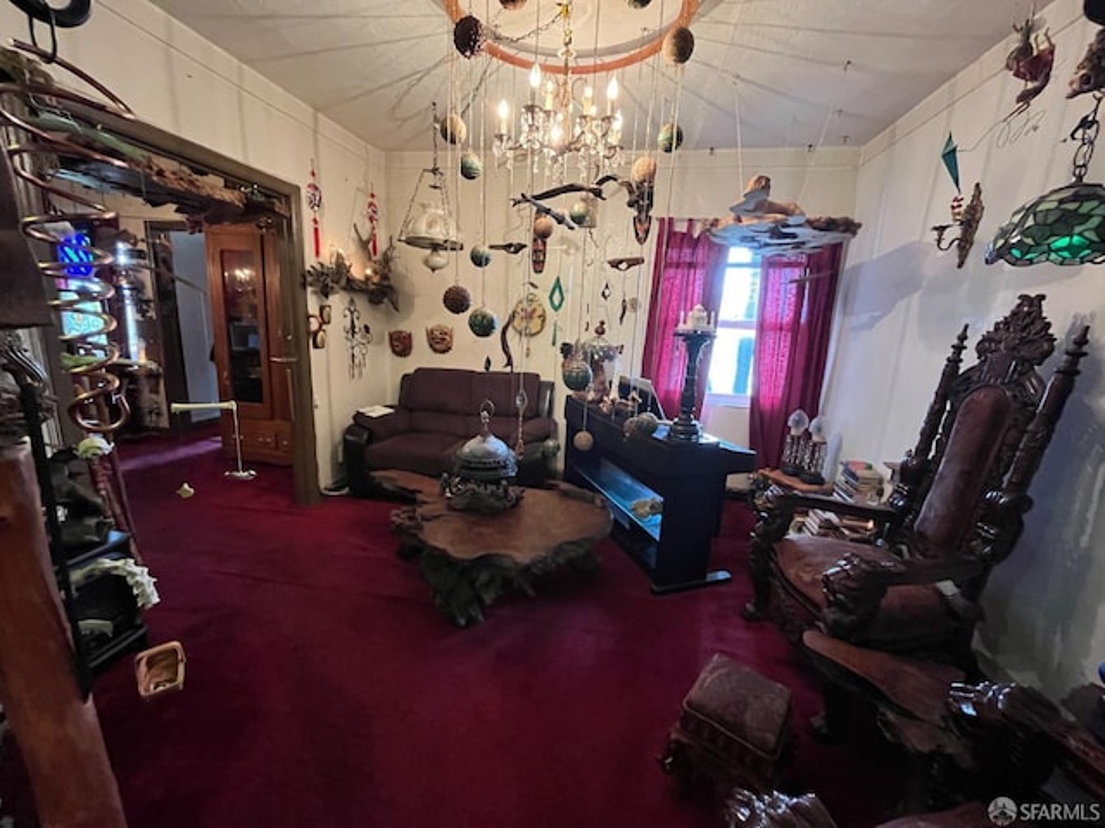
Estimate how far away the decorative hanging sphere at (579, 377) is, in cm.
247.3
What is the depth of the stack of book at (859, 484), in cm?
260.2
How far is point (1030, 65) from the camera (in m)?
1.648
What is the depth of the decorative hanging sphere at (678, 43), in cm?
147.8
